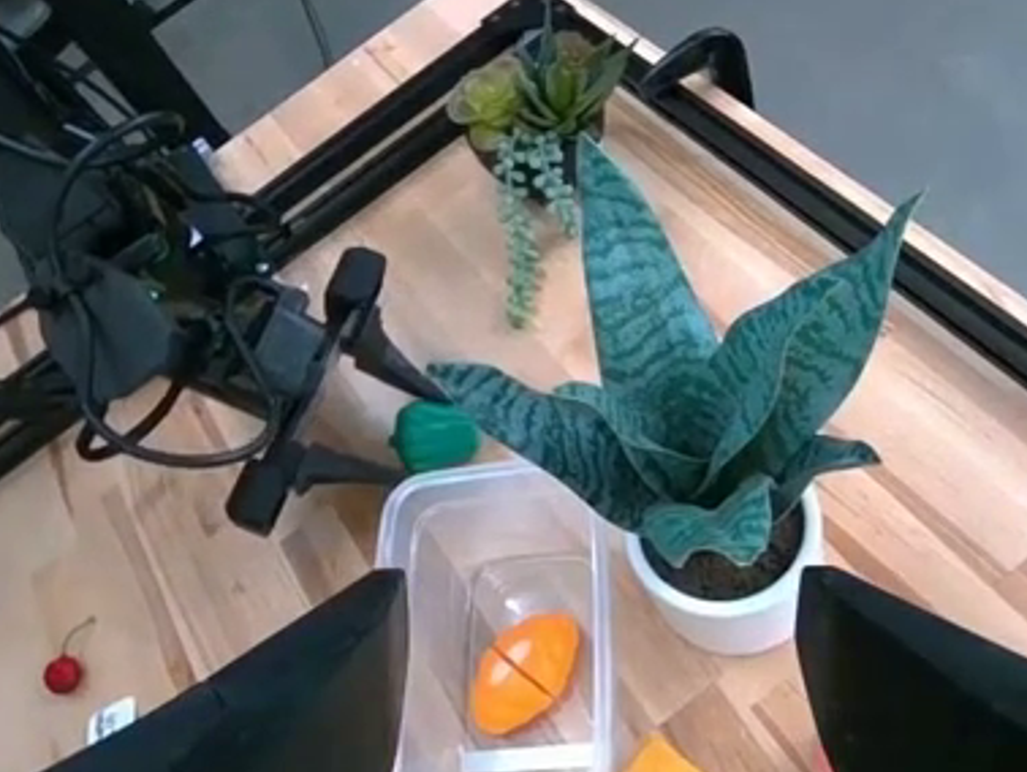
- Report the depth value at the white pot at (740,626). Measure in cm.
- Around 42.5 cm
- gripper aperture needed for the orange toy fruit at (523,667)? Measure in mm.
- Around 43 mm
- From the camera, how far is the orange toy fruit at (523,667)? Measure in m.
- Around 0.470 m
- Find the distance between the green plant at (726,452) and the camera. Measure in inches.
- Around 13.6 in
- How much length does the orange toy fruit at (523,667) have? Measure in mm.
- Around 76 mm
